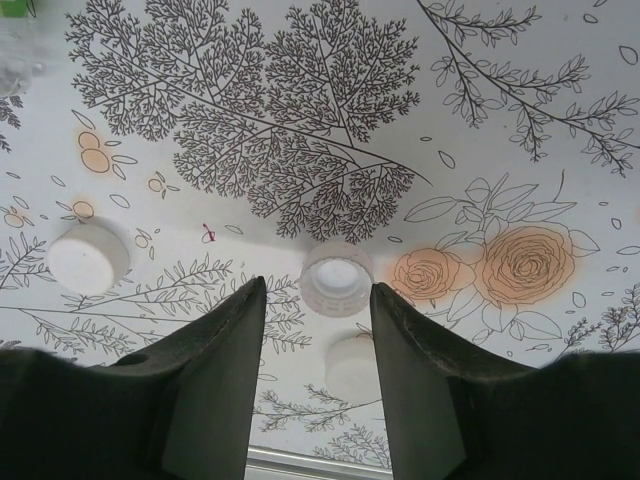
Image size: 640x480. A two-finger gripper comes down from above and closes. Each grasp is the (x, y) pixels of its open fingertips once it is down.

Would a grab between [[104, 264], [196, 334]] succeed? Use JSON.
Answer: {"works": false, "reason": "finger_hits_object"}

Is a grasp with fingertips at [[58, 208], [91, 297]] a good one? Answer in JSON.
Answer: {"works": true}

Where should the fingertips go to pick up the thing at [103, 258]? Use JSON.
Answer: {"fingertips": [[42, 213], [139, 296]]}

